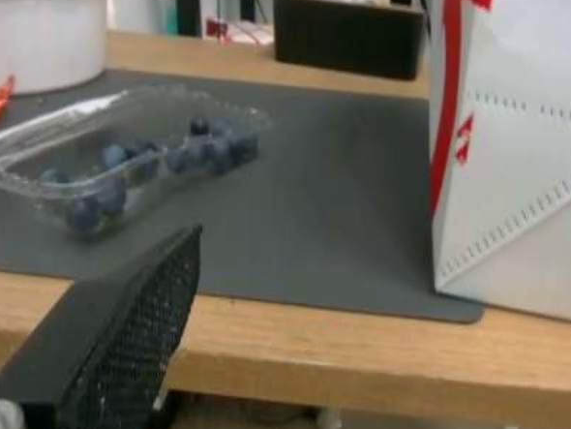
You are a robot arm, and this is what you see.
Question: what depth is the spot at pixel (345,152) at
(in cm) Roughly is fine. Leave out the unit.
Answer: 46

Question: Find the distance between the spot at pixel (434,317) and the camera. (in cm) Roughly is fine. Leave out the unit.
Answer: 26

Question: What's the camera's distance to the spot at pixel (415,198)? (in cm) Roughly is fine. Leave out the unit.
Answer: 38

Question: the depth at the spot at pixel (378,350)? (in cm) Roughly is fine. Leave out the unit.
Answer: 24

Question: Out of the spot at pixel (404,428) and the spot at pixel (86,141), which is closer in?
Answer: spot at pixel (86,141)

